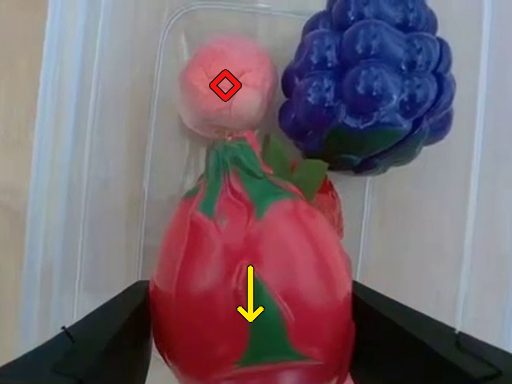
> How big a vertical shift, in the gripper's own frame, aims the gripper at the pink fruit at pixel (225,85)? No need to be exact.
2 inches up.
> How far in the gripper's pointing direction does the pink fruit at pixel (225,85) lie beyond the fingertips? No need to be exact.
1 inch.
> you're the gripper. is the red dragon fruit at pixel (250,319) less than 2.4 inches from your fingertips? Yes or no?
Yes.
